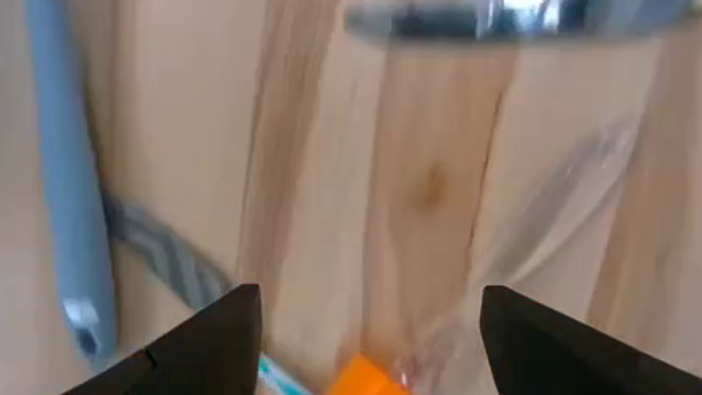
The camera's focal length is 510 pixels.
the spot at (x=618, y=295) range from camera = 19 centimetres
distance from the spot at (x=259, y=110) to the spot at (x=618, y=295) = 15 centimetres
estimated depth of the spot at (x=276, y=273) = 20 centimetres
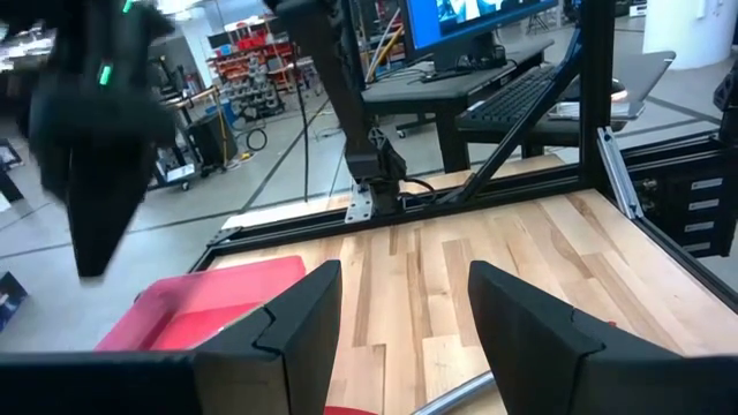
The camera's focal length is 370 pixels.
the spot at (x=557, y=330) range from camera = 7 centimetres
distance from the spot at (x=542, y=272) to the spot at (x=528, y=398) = 46 centimetres
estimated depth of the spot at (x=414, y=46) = 89 centimetres
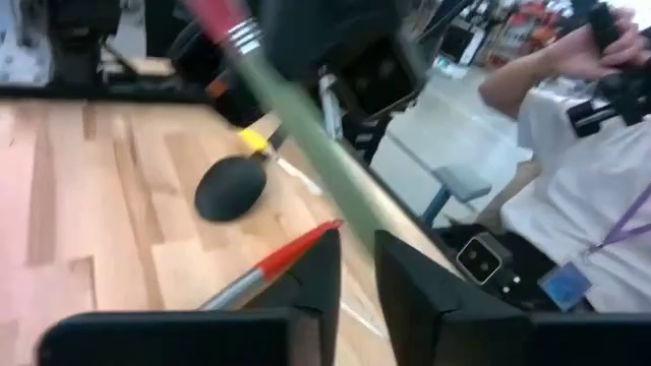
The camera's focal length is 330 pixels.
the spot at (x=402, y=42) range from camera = 17 centimetres
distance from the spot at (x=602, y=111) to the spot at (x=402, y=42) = 51 centimetres
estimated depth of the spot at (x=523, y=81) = 63 centimetres
